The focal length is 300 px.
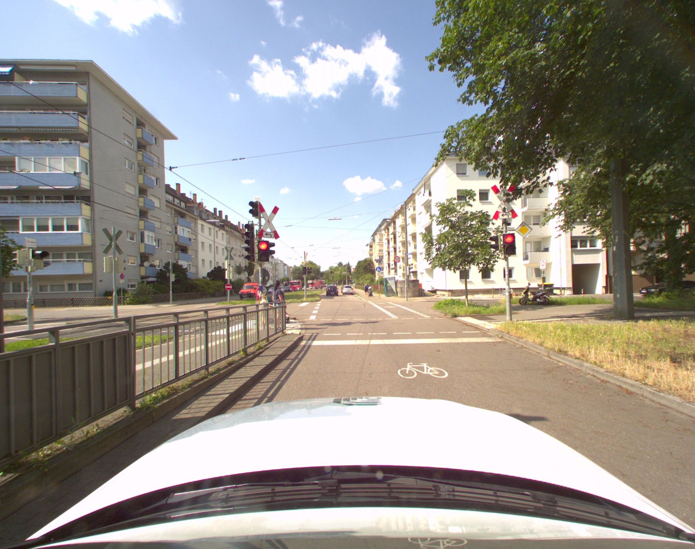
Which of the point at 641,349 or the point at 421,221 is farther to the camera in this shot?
the point at 421,221

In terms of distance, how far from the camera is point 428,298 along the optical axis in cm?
2794

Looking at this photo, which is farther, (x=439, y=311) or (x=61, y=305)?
(x=61, y=305)

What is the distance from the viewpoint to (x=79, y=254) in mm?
29816

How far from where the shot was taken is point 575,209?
14.9 metres

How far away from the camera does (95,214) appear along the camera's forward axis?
29.8m

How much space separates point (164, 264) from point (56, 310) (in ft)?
41.4

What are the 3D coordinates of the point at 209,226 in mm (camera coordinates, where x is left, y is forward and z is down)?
(26735, 58907, -9094)

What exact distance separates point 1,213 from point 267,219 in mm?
8997

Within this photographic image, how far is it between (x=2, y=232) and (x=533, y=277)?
37313mm

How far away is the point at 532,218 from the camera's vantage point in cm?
3198

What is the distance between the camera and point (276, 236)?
11.2m

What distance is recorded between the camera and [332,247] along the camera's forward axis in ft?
180

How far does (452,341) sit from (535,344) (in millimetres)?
1797

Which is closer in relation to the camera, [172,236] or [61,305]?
[61,305]

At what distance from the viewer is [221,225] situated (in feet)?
226

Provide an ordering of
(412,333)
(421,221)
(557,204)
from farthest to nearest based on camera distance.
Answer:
(421,221) → (557,204) → (412,333)

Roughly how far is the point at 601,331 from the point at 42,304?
41.7m

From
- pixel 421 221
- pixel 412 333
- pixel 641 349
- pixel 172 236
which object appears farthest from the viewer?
pixel 172 236

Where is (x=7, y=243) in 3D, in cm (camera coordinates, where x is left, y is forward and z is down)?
(244, 221, -22)

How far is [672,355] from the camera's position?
4.86 metres

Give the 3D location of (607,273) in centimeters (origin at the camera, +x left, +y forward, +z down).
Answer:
(-2523, 2845, -8)

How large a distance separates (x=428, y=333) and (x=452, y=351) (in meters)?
2.25
